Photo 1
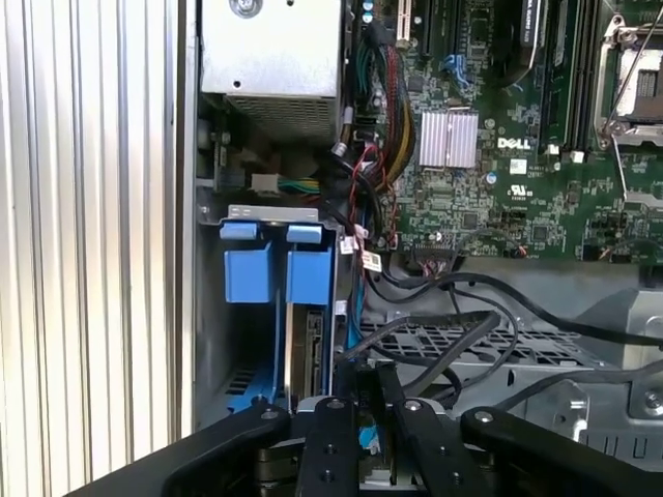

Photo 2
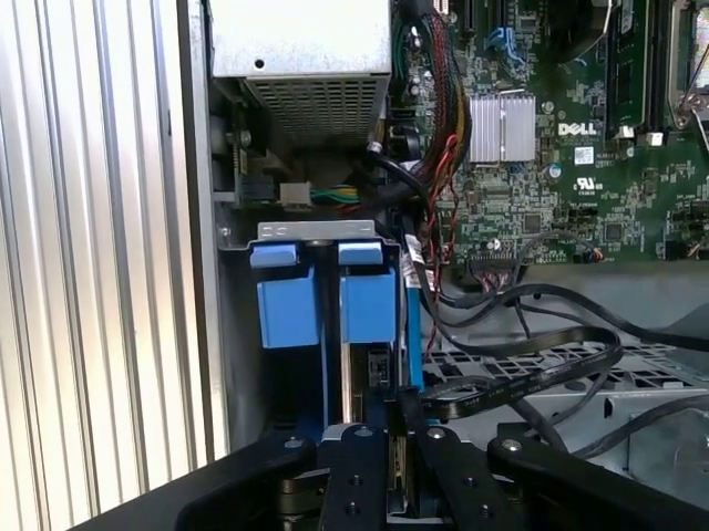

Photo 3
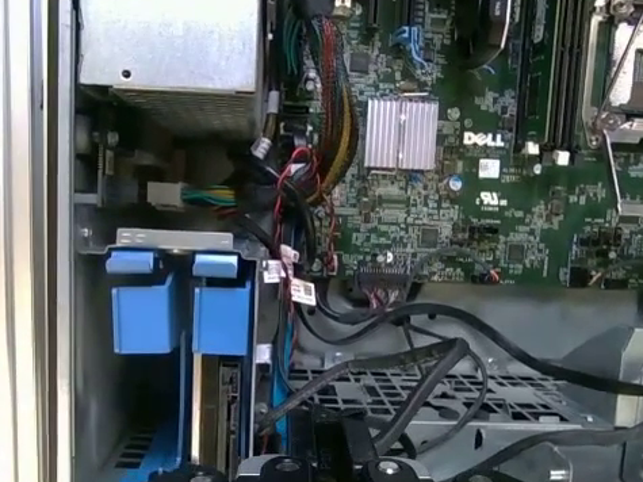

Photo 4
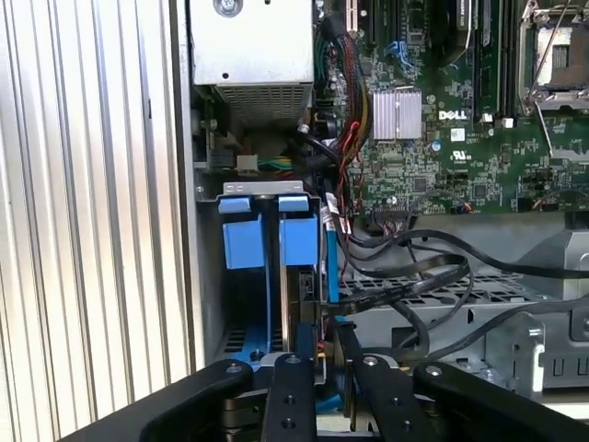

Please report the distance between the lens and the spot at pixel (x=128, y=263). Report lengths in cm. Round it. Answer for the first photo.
The spot at pixel (x=128, y=263) lies at roughly 36 cm from the camera.
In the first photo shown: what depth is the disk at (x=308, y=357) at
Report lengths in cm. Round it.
The disk at (x=308, y=357) is at a depth of 21 cm.
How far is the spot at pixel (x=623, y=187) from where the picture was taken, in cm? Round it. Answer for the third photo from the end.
In camera coordinates, the spot at pixel (x=623, y=187) has a depth of 30 cm.
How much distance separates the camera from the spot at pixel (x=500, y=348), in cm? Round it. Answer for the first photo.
The depth of the spot at pixel (x=500, y=348) is 30 cm.
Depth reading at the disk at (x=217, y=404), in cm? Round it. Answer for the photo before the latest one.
Judging by eye, the disk at (x=217, y=404) is 21 cm from the camera.
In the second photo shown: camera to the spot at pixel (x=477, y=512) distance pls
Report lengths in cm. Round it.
The distance from the camera to the spot at pixel (x=477, y=512) is 7 cm.
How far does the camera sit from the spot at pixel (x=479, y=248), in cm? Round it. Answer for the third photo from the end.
The distance between the lens and the spot at pixel (x=479, y=248) is 30 cm.
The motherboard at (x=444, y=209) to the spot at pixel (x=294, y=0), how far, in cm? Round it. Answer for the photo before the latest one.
distance from the motherboard at (x=444, y=209) to the spot at pixel (x=294, y=0) is roughly 16 cm
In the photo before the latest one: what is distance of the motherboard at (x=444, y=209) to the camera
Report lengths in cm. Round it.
Seen from the camera, the motherboard at (x=444, y=209) lies at a depth of 35 cm.
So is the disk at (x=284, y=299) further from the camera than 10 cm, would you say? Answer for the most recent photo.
yes
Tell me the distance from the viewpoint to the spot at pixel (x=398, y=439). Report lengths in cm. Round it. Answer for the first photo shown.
Judging by eye, the spot at pixel (x=398, y=439) is 10 cm from the camera.
